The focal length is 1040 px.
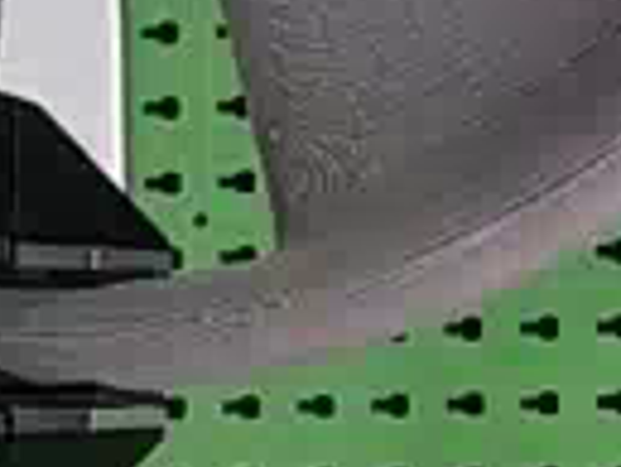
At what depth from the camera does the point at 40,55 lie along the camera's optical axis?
73.4cm

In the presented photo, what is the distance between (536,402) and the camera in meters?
0.67

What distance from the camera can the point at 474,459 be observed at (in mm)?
674

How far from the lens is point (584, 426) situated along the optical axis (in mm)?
657

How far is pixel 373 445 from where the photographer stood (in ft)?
2.27

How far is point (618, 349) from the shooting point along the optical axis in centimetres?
65.5

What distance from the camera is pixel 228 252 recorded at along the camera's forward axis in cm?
73.1

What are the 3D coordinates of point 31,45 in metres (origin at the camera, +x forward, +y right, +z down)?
(0.739, -0.169, -0.116)

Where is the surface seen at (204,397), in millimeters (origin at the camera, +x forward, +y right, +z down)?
(726, -67, 110)

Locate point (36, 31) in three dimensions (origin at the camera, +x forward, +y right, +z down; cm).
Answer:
(74.1, -16.6, -12.6)

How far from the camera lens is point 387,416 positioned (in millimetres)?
691

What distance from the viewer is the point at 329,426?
27.59 inches
